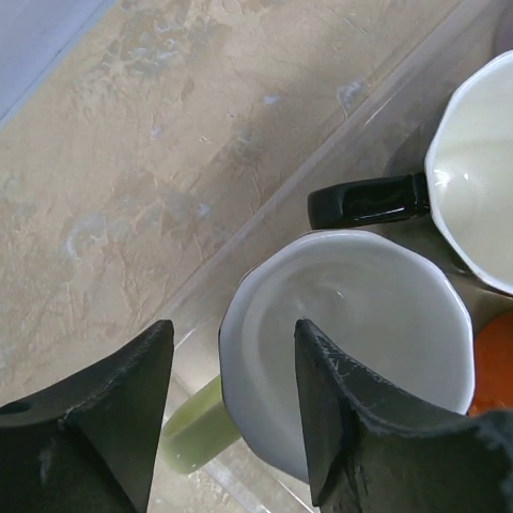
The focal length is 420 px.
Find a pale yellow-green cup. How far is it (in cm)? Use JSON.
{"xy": [200, 430], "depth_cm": 14.7}
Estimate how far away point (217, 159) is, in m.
0.246
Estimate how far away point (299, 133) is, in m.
0.245
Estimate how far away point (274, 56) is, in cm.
24.5
